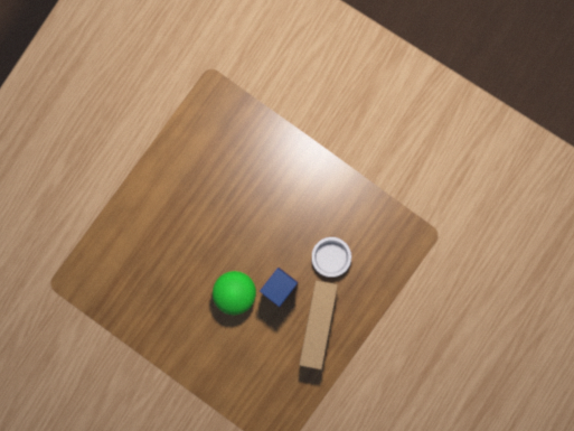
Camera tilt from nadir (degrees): 4
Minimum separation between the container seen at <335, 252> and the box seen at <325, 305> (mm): 8
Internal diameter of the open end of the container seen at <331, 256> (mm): 44
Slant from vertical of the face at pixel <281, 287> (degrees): 90
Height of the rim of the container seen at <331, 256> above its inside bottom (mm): 18
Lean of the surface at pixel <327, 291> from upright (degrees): 90
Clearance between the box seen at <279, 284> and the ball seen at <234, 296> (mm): 7
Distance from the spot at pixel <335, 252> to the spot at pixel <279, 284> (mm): 108
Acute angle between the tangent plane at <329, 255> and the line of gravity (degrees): 90
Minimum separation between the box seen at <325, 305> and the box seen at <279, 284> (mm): 22
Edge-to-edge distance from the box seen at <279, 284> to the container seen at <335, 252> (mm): 29
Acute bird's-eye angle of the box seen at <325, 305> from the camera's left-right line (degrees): 79
